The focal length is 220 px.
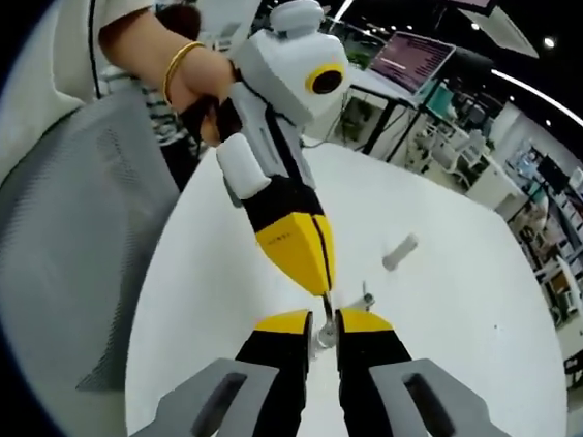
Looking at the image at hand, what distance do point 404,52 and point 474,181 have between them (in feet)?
10.90

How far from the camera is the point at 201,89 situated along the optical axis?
12.9cm

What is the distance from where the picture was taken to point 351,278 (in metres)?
0.27

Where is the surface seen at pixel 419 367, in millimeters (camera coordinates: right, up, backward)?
(39, -49, -50)

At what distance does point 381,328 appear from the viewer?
3.17 inches

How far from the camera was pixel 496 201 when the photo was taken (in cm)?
224.9

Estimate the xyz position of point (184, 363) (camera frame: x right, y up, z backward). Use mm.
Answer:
(-106, -135, -156)

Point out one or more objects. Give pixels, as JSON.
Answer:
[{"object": "thin cotter pin", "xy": [328, 303]}]

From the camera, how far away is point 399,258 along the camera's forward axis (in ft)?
0.93

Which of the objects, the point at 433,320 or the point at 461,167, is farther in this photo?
the point at 461,167

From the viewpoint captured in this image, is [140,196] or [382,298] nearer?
[140,196]

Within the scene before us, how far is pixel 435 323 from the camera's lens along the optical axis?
246mm

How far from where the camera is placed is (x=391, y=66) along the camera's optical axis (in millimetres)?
566

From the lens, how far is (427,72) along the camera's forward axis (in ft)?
1.42

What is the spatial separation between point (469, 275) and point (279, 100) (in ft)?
1.57

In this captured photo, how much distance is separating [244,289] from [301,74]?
0.685ft

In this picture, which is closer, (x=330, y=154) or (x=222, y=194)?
(x=222, y=194)

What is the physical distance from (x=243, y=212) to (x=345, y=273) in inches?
6.36
